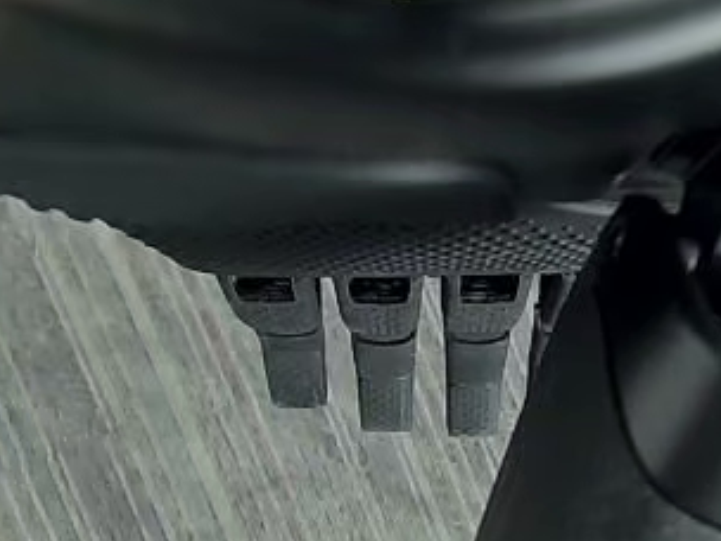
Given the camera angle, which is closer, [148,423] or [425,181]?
[425,181]

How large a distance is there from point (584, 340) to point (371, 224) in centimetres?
2.4

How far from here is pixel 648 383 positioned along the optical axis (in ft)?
0.189

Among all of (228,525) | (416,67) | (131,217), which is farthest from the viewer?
(228,525)

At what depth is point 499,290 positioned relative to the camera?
136 mm

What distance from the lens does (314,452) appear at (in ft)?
1.896

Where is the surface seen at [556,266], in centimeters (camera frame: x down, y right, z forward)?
(-0.1, 2.7, 10.0)

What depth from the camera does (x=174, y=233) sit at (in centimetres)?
8.3

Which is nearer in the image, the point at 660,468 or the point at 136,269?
the point at 660,468

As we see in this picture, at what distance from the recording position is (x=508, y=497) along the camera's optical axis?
72 mm

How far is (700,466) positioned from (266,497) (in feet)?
1.806

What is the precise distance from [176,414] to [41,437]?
0.102 metres

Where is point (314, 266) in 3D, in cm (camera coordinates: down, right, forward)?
(0.0, -0.6, 9.4)

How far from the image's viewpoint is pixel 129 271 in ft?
1.975

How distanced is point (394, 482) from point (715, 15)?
561mm

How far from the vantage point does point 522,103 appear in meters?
0.054

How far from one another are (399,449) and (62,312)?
286 millimetres

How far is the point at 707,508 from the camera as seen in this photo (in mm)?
55

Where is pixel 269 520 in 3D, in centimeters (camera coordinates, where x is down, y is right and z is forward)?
(20.2, -7.5, 56.5)

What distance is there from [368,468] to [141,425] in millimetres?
183

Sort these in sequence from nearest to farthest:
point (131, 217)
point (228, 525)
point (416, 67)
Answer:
point (416, 67)
point (131, 217)
point (228, 525)

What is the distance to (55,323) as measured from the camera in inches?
23.31
